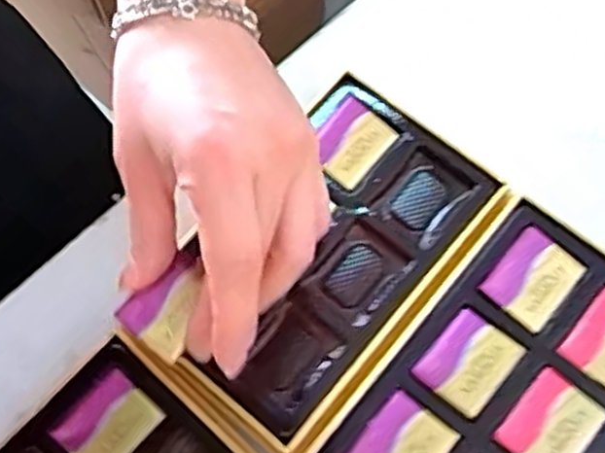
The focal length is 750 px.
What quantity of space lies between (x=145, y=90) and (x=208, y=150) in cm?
3.8

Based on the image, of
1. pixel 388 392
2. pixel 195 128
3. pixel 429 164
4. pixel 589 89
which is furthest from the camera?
pixel 589 89

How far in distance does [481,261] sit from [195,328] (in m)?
0.14

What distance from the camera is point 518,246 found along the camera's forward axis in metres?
0.34

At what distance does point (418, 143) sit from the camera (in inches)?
14.43

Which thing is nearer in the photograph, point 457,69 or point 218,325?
point 218,325

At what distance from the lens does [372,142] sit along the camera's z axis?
14.42 inches

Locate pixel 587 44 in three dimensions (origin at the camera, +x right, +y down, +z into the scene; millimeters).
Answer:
(158, -102, 425)

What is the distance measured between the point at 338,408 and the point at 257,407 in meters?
0.04

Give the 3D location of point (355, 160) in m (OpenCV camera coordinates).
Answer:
(0.025, -0.032, 0.363)

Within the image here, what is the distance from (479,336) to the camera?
0.33 meters

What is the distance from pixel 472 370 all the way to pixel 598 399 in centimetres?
5.4

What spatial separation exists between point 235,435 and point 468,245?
136mm

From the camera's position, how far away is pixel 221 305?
25.8 cm

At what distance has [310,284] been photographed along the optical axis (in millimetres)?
348

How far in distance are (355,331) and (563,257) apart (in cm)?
10.0

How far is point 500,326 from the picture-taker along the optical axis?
33.7cm

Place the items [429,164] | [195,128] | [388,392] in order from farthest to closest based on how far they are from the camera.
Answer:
[429,164] > [388,392] > [195,128]

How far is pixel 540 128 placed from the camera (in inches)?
16.29

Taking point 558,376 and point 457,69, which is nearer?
point 558,376

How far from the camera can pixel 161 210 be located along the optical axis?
0.941ft

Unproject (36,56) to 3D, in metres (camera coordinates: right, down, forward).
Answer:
(-0.170, -0.108, 0.475)

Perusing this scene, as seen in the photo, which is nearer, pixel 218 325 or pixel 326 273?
pixel 218 325
